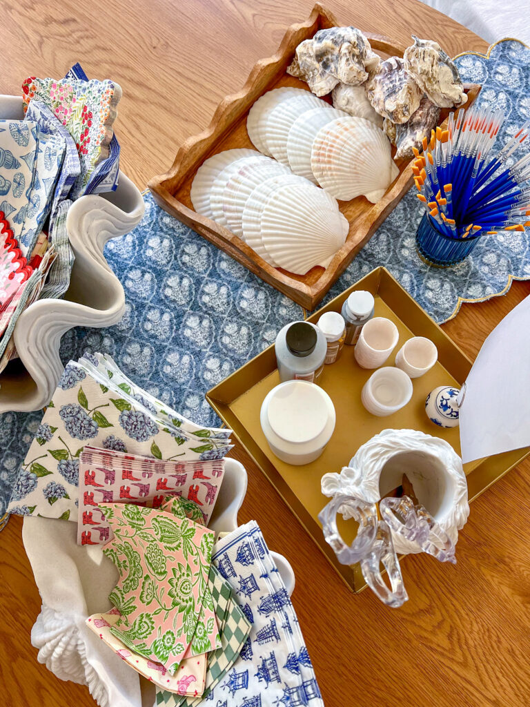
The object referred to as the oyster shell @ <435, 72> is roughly 100 millimetres long.
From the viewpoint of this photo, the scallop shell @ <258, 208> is 914 millimetres away.
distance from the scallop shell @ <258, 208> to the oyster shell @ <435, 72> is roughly 261 millimetres
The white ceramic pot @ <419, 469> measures 137 millimetres across.
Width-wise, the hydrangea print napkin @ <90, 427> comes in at 141 millimetres.
